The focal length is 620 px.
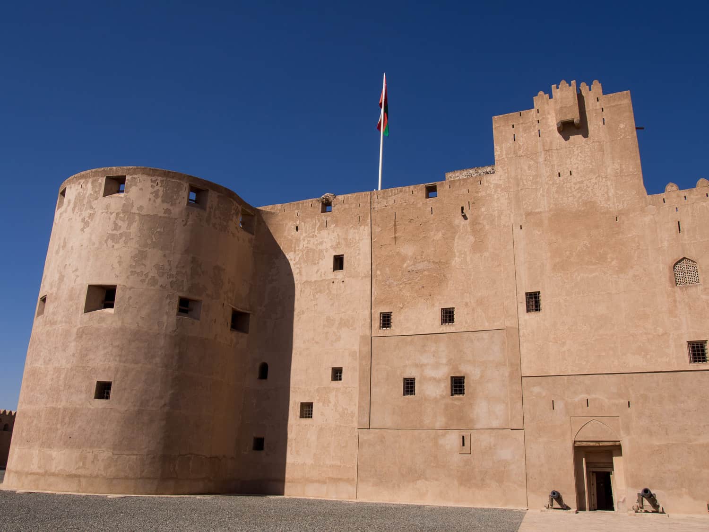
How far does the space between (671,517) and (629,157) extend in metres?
12.2

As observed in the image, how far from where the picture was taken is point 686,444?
1905 centimetres

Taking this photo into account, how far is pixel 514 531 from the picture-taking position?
13.8 m

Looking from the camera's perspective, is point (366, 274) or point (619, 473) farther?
point (366, 274)

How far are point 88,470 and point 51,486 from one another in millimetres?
1385

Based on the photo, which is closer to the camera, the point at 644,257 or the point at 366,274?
the point at 644,257

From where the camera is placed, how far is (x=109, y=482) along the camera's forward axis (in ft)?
68.7

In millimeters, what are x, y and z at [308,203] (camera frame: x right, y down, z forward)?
(-2077, -2833, 27922)

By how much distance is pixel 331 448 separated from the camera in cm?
2378

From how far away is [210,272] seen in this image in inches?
979

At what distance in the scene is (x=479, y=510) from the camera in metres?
19.3

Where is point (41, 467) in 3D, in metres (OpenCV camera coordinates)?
(-10.82, 6.96, 21.41)

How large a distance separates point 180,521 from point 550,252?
15425 millimetres

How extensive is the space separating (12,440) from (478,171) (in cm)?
2141

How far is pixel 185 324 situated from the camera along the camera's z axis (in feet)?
76.9

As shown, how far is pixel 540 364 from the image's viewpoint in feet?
71.3

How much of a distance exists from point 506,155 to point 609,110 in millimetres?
4080

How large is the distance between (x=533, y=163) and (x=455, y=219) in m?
3.69

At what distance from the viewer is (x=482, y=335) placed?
75.0 ft

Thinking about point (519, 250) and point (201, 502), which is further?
point (519, 250)

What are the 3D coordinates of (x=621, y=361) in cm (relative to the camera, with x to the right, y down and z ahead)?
(889, 316, 2061)
